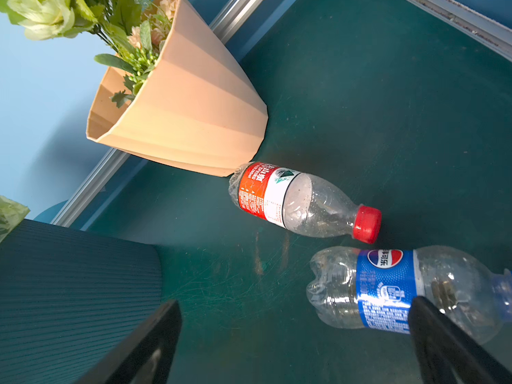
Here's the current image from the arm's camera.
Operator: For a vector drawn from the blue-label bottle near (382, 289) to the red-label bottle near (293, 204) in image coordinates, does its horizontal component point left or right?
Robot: left
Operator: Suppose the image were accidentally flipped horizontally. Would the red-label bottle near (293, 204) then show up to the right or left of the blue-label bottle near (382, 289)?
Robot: right
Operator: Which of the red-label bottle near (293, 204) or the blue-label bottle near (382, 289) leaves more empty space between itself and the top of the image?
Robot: the blue-label bottle
